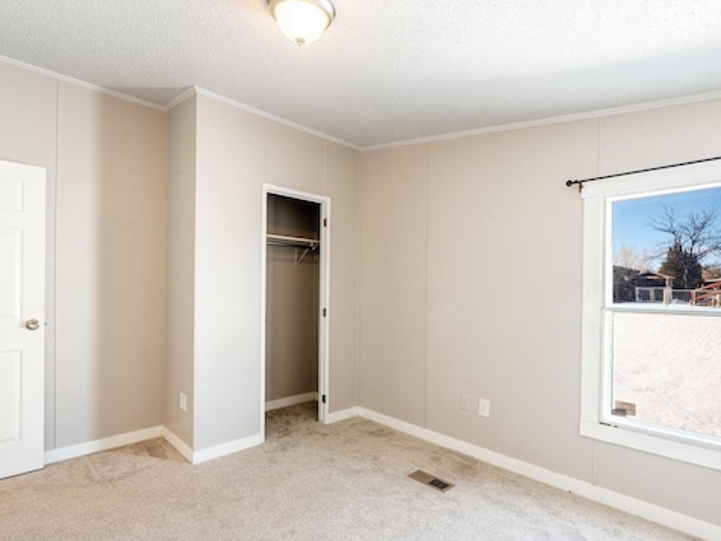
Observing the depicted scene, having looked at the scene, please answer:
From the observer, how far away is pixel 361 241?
166 inches

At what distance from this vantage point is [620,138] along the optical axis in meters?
2.80

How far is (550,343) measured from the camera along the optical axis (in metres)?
2.97

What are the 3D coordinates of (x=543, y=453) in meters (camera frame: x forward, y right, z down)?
(2.94, 1.32, 1.34)

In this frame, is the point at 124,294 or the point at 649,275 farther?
the point at 124,294

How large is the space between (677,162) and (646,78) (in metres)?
0.55

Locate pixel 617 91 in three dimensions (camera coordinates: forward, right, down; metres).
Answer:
(2.64, 1.60, -1.11)

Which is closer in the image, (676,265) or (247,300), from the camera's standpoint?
(676,265)

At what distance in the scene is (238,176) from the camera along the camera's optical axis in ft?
10.7

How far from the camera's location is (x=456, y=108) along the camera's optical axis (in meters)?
3.08

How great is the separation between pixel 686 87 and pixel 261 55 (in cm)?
253

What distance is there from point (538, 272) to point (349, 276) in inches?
70.5

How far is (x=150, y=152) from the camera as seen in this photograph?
333 centimetres

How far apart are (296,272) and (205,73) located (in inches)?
90.3

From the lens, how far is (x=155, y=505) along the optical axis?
235 centimetres

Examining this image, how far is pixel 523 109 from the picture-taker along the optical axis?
9.85 feet

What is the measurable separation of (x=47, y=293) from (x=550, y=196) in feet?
12.0

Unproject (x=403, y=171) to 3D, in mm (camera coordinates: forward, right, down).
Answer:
(3903, 402, -917)

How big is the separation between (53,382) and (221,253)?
1.48 metres

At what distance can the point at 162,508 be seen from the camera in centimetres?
232

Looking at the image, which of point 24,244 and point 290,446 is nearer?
point 24,244
